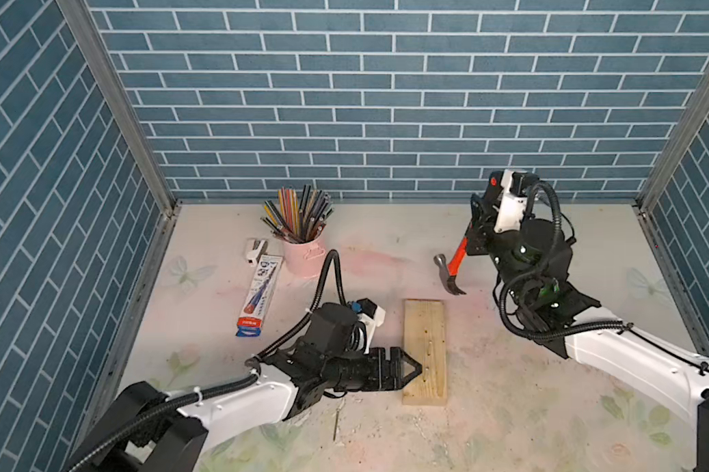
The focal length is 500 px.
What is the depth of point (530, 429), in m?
0.886
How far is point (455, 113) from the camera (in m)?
1.073
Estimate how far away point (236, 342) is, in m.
1.005
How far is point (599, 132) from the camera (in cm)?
111.6
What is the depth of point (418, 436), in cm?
87.8
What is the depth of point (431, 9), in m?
0.904
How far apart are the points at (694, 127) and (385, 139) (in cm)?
67.0
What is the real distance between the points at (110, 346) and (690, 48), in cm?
129.8
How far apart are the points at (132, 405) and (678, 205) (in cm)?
115.7
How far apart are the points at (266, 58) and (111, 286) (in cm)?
55.8
